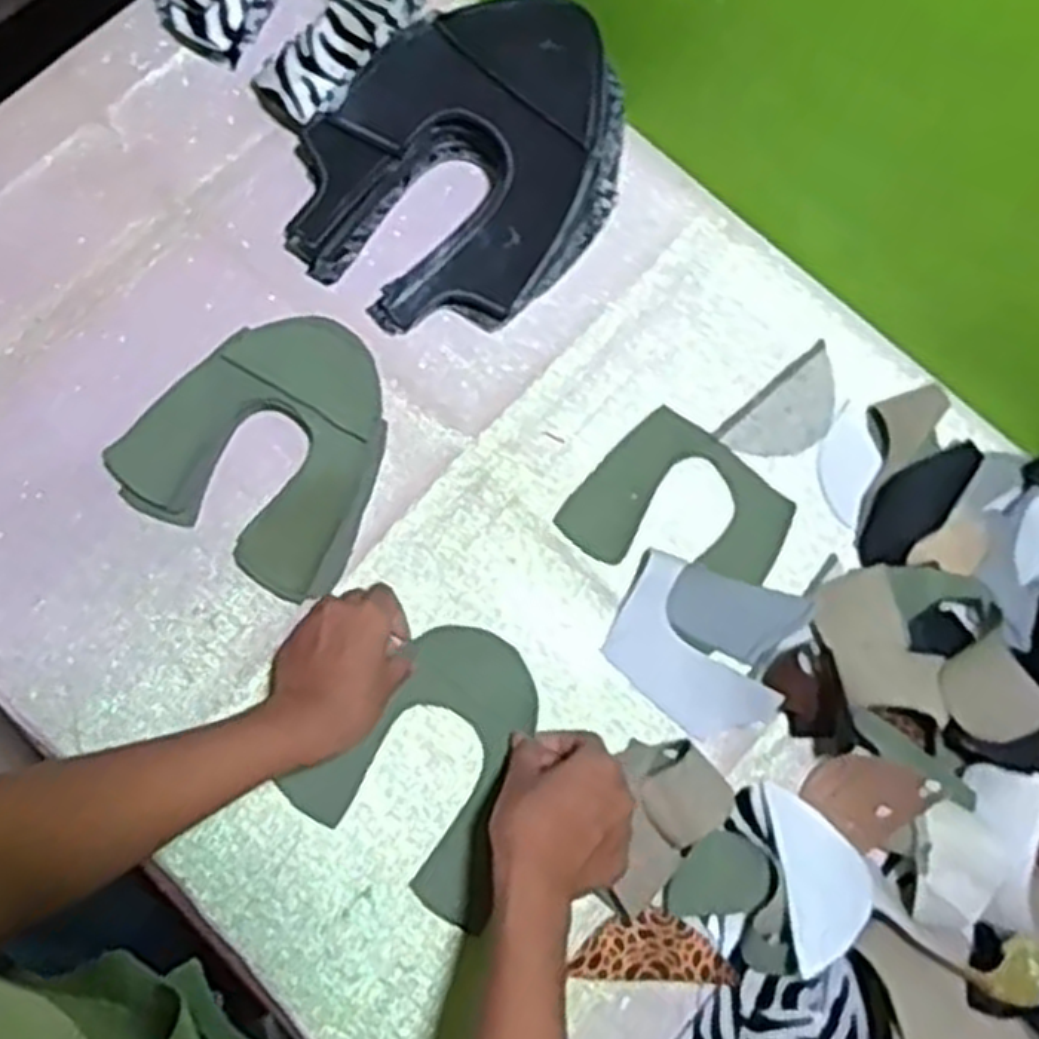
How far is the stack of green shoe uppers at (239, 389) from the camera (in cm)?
70.4
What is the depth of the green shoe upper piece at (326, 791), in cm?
66.5
